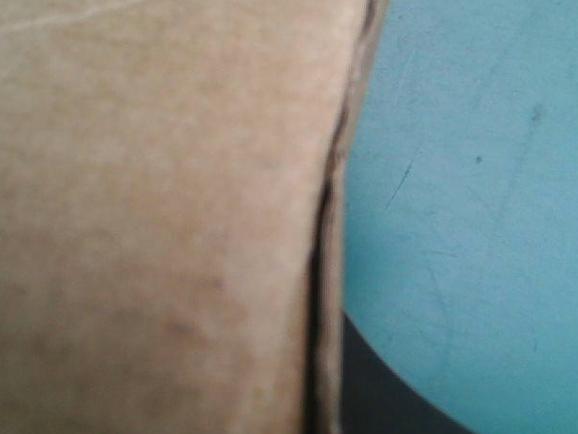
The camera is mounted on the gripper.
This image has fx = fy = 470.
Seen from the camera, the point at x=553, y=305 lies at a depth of 25 centimeters.
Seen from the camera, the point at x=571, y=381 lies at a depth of 25 centimeters.
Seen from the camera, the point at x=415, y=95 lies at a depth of 25 centimeters.
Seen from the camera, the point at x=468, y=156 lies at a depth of 25 centimeters.
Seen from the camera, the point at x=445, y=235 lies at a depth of 25 centimeters.
